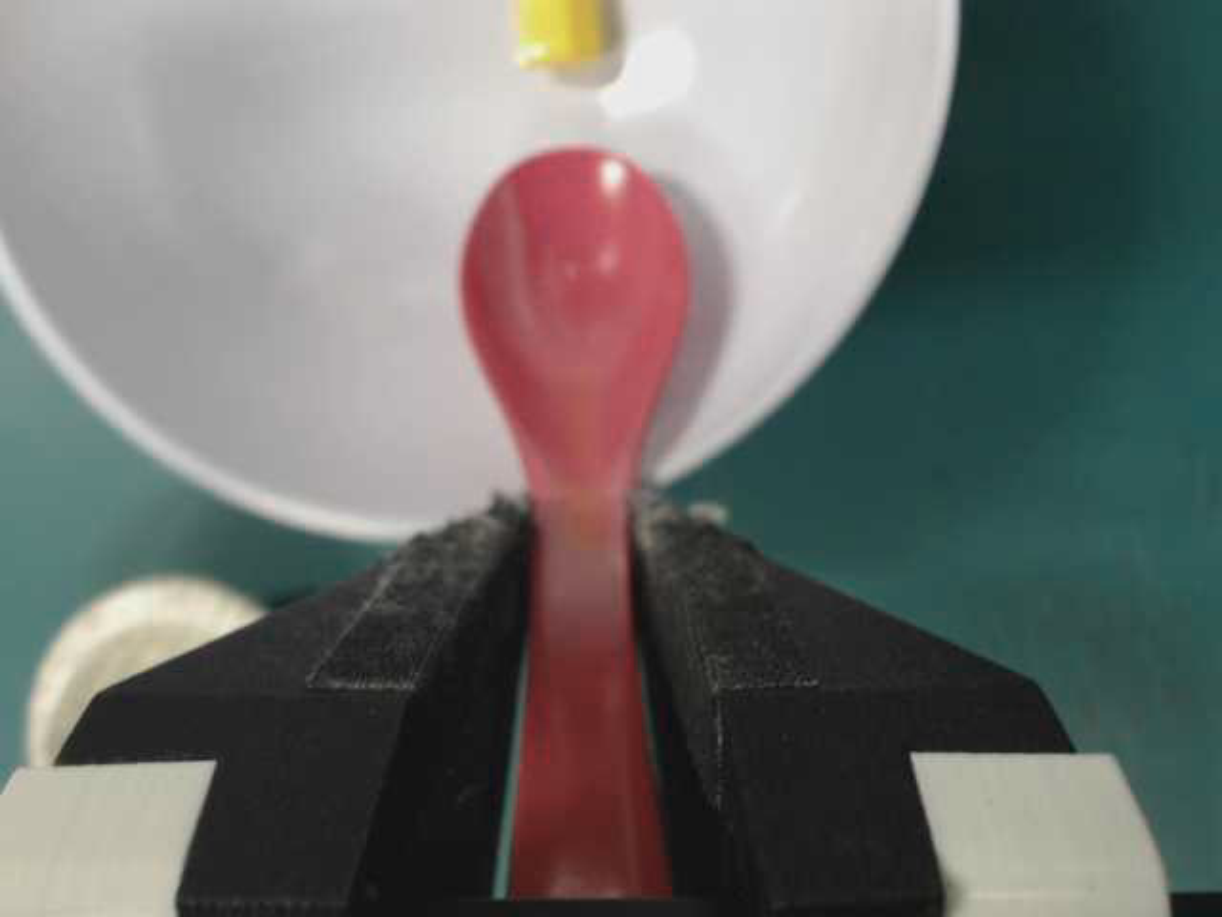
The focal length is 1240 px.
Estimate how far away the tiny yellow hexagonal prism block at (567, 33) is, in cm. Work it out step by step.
Real span: about 1.7 cm
Opposite edges: (518, 33), (604, 33)
Span in the image = 604 - 518 = 86 px
Distance from the camera = focal length * real span / span in the image = 1240 * 1.7 / 86 = 24.5 cm
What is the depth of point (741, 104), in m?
0.23
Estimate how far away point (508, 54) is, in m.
0.25
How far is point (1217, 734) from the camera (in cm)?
24.2
